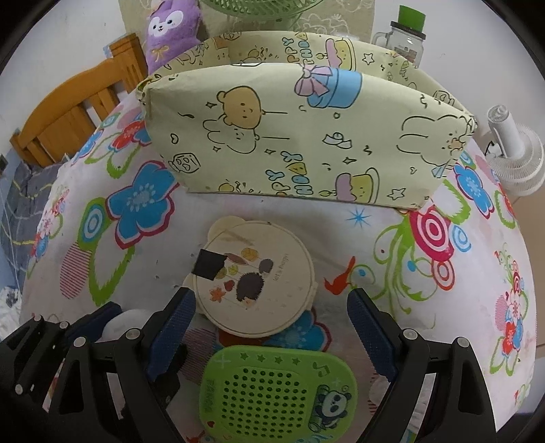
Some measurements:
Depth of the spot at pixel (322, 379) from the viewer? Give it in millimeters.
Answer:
I'd estimate 93 millimeters.
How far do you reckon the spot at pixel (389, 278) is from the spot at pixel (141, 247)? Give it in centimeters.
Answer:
approx 18.4 centimeters
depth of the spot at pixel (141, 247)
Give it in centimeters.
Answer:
The spot at pixel (141, 247) sits about 14.2 centimeters away.
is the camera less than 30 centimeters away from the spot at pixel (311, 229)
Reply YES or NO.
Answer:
YES
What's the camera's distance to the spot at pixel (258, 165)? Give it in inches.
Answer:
That's 4.8 inches.
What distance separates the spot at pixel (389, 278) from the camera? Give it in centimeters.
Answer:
I'd say 12.5 centimeters.
